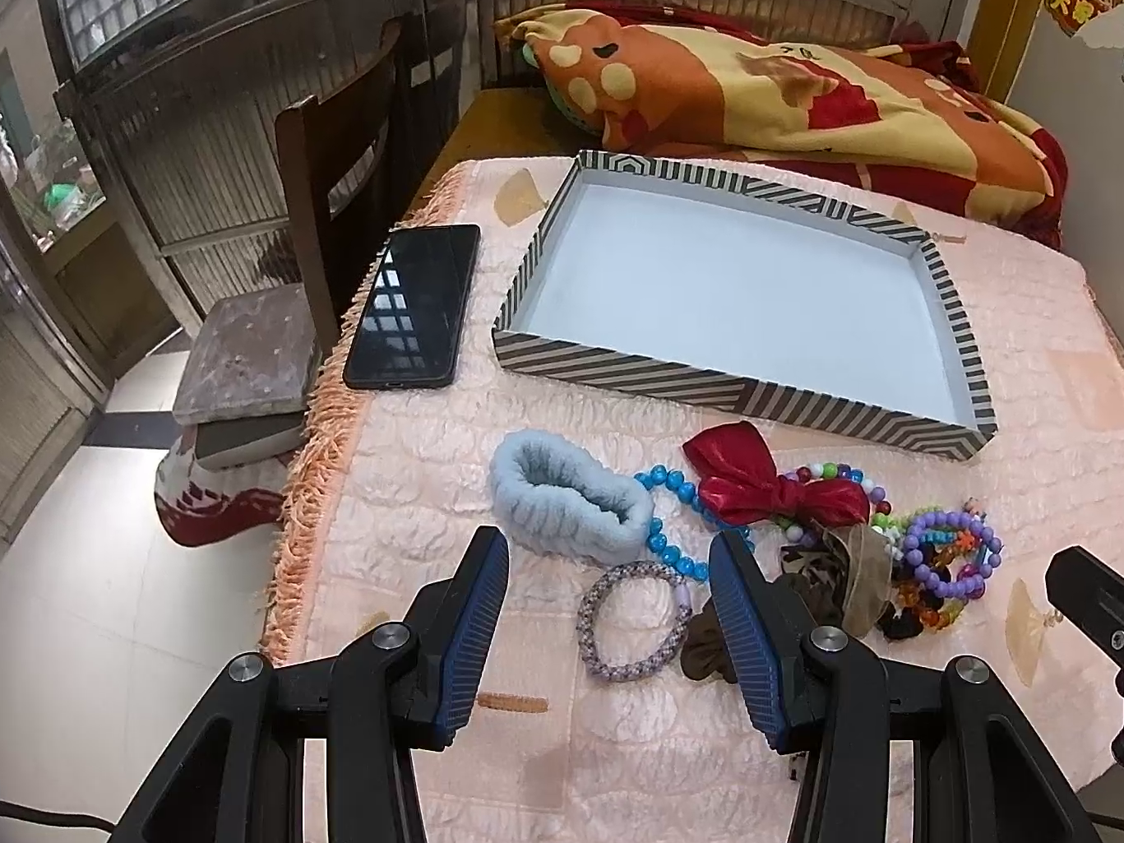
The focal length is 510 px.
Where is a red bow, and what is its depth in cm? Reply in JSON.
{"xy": [742, 487], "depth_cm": 25.1}
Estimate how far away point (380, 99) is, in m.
0.44
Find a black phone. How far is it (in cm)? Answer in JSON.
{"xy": [409, 335], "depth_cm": 31.3}
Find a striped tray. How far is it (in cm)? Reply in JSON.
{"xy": [687, 283], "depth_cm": 35.6}
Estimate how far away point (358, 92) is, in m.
0.37
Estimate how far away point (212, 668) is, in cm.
81.3
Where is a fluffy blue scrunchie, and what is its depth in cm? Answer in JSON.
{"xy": [555, 498], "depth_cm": 22.1}
